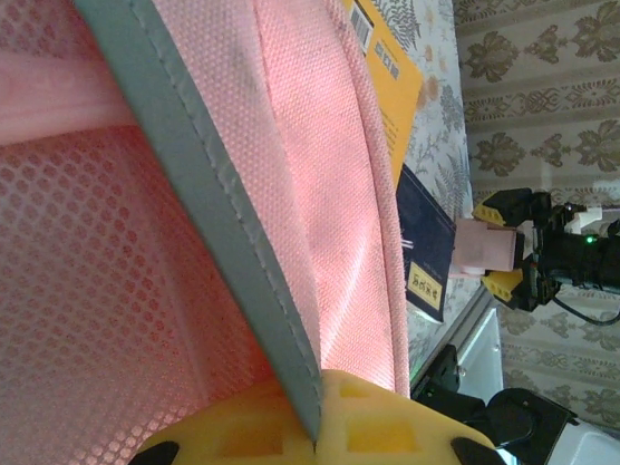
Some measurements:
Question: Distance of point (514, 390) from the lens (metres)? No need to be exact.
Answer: Roughly 0.44 metres

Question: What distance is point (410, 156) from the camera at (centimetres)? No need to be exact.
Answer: Roughly 47 centimetres

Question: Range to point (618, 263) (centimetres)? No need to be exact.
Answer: Roughly 42 centimetres

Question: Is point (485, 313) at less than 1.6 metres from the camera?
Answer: Yes

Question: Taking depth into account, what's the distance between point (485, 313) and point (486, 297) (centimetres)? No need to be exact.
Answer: Roughly 3 centimetres

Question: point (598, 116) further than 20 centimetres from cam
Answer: Yes

